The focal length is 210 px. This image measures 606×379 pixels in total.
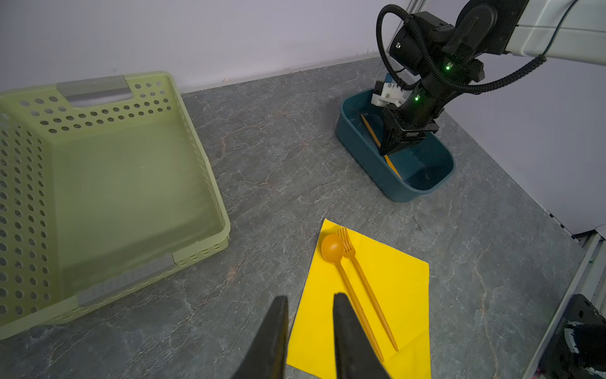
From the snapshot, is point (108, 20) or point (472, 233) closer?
point (108, 20)

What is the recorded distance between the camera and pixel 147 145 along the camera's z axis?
0.371 m

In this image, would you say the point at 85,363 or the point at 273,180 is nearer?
the point at 85,363

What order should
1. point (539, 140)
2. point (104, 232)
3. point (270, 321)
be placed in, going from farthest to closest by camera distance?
point (539, 140) → point (104, 232) → point (270, 321)

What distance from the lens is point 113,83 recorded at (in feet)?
1.062

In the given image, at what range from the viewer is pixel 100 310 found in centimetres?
26.1

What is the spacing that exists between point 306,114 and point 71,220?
1.422ft

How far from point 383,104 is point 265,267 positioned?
0.387 meters

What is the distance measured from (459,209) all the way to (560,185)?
29.2cm

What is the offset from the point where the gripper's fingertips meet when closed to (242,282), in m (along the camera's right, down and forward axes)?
(-0.092, 0.078, 0.213)

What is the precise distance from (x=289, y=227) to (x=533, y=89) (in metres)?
0.649

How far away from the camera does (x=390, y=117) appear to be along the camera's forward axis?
1.292 ft

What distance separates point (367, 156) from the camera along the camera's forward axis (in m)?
0.419

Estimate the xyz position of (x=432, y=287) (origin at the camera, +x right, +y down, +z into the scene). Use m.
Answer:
(0.215, 0.161, 0.366)

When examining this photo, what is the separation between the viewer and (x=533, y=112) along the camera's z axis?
51.2 cm

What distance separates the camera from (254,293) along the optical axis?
0.304 metres

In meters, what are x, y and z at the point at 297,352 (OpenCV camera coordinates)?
(-0.013, 0.203, 0.281)

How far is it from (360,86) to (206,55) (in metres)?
0.393

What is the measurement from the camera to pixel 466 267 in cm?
39.9

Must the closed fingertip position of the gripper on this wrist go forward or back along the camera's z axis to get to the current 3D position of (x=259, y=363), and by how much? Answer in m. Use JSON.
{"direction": "back", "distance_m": 0.035}

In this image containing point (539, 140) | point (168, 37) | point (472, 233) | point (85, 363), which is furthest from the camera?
point (539, 140)

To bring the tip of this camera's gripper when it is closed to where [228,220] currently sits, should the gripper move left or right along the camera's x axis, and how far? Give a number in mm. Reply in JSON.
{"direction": "left", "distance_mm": 95}

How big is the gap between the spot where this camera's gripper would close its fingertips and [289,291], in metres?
0.241

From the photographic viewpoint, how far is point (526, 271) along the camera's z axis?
424mm

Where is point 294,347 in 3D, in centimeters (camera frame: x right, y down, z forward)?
(-1.7, 19.9, 28.2)

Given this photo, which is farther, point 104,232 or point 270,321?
point 104,232

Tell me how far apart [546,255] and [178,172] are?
75.1 centimetres
